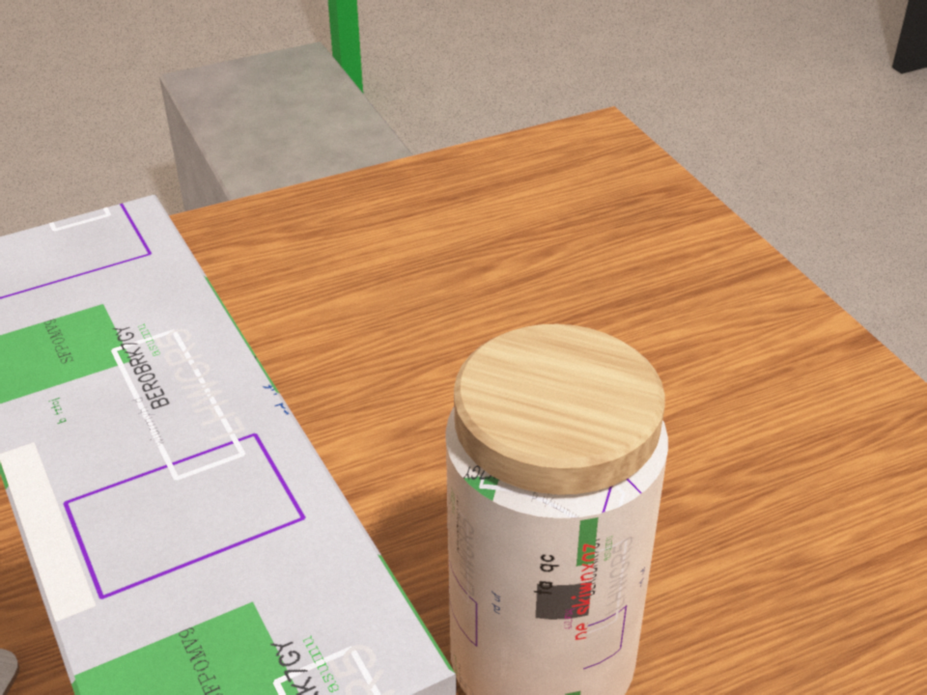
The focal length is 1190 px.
<question>the depth at the jar at (551, 511), in mm?</question>
<answer>347 mm</answer>
<question>Work out how far the surface at (516, 523) is from the camera's viewpoint. In mm, please.</question>
<answer>353 mm</answer>
<question>how far away is the surface at (917, 244) from the camera in this shot
In mm, please.</question>
<answer>2212 mm</answer>
<question>What depth does the camera see the surface at (828, 286) at, in mm?</question>
<answer>2119 mm</answer>
<question>From this vantage point, how far off is the surface at (599, 321), in mm?</question>
<answer>603 mm</answer>
<question>Depth check: which is nearer the camera, the surface at (36, 144) or the surface at (184, 310)?</question>
<answer>The surface at (184, 310)</answer>
<question>Please report the distance between the lens and the surface at (539, 581). In mm, please.</question>
<answer>367 mm</answer>
<question>I want to know how far the jar at (551, 511) is from the surface at (36, 144). In mm, please.</question>
<answer>2393 mm</answer>
